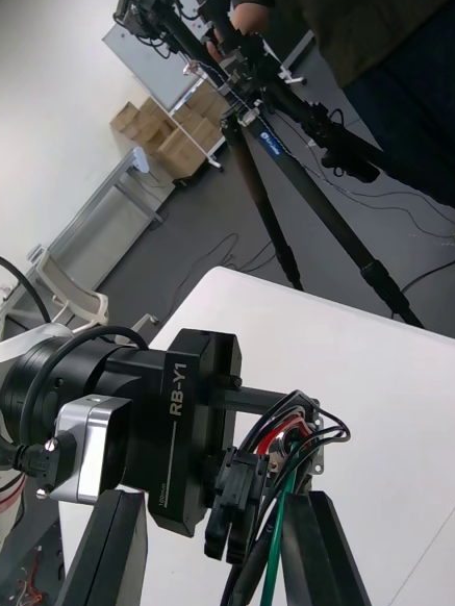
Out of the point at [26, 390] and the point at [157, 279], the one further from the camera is the point at [157, 279].
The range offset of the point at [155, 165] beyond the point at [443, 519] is 451.5 cm.
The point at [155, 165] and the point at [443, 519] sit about 500.8 cm from each other.
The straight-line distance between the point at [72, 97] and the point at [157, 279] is 227.5 cm.
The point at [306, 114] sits 79.6 cm from the camera.
